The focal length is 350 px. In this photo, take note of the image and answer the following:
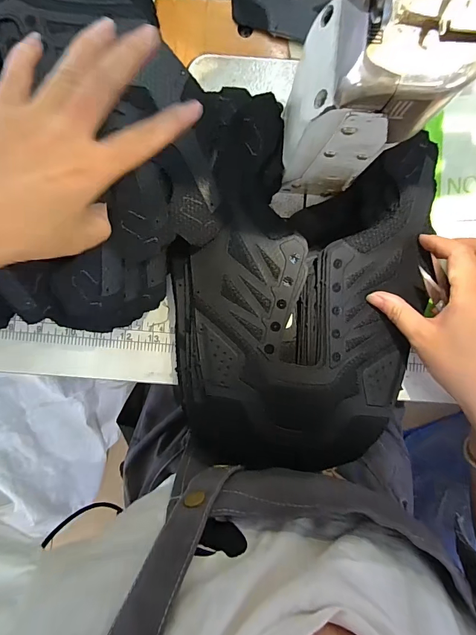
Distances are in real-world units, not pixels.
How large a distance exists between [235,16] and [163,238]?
0.721ft

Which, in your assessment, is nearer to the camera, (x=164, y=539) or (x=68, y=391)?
(x=164, y=539)

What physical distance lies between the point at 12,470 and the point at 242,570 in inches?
35.47

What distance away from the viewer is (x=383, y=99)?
0.525 ft

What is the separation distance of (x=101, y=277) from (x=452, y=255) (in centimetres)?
26.6

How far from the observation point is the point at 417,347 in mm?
276

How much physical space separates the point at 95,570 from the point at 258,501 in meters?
0.109

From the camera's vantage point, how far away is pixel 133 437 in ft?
1.582

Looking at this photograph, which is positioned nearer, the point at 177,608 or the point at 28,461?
the point at 177,608

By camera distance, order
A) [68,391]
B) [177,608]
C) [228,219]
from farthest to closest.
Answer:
[68,391], [228,219], [177,608]

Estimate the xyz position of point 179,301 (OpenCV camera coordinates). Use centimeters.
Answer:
(-5.2, -1.4, 31.5)

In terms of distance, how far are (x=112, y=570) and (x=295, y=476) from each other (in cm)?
16.9

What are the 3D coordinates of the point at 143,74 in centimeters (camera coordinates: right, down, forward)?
(-6.8, -17.4, 25.3)

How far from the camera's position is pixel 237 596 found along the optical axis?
7.57 inches

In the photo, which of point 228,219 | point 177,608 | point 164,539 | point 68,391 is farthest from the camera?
point 68,391

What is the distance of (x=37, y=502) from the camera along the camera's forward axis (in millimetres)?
891

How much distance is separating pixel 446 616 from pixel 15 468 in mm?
976

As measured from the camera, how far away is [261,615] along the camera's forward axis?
7.28 inches

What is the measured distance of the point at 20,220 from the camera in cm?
18.2

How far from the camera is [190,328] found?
30.7 centimetres

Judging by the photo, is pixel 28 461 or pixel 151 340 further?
pixel 28 461

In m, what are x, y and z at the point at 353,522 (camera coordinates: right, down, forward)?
(0.085, 0.152, 0.262)

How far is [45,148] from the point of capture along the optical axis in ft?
0.604
